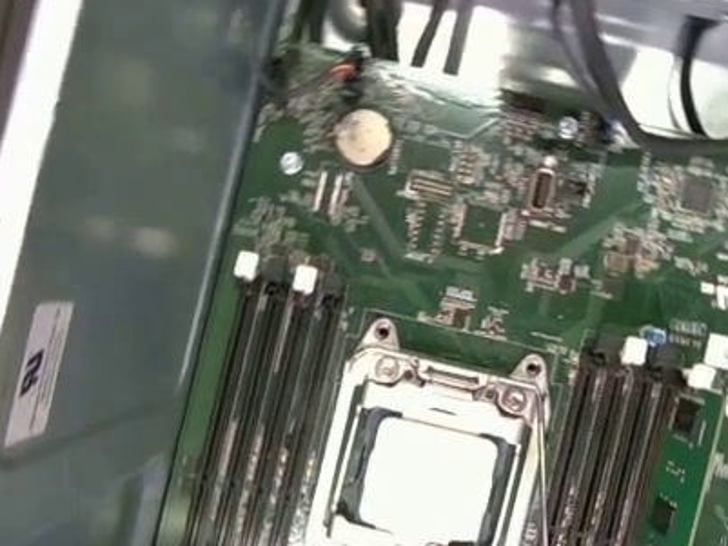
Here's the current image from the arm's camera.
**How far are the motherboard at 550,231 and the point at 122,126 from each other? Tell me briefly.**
Measured in 3D, the distance from the motherboard at 550,231 to the point at 122,126 is 6.0 in.

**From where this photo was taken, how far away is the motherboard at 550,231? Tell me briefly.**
The motherboard at 550,231 is at a depth of 10.2 in.

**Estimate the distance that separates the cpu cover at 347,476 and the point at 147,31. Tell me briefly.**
The distance separating the cpu cover at 347,476 and the point at 147,31 is roughly 6.3 in.

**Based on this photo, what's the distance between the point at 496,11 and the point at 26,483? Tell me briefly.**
Going straight from the point at 496,11 to the point at 26,483 covers 8.9 in.

